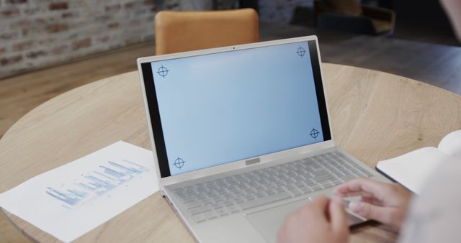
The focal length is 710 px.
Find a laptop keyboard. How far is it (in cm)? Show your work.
Pixel: (267, 185)
Edges: (182, 202), (366, 170)
Size in pixels = √((366 - 182)² + (202 - 170)²) = 187 px
Actual size ≈ 34.5 cm
Distance = focal length × actual size / size in pixels = 710 × 34.5 / 187 = 131.0 cm
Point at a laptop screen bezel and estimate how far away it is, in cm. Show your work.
Pixel: (156, 113)
Edges: (146, 112), (322, 80)
Size in pixels = √((322 - 146)² + (112 - 80)²) = 179 px
Actual size ≈ 33.5 cm
Distance = focal length × actual size / size in pixels = 710 × 33.5 / 179 = 132.9 cm
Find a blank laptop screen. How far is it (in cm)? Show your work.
Pixel: (235, 105)
Edges: (153, 124), (322, 88)
Size in pixels = √((322 - 153)² + (124 - 88)²) = 173 px
Actual size ≈ 33.7 cm
Distance = focal length × actual size / size in pixels = 710 × 33.7 / 173 = 138.3 cm
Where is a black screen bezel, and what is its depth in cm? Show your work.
Pixel: (158, 120)
Edges: (150, 120), (322, 88)
Size in pixels = √((322 - 150)² + (120 - 88)²) = 175 px
Actual size ≈ 32.8 cm
Distance = focal length × actual size / size in pixels = 710 × 32.8 / 175 = 133.1 cm
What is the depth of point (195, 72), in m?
1.372
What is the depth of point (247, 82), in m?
1.404
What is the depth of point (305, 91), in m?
1.439
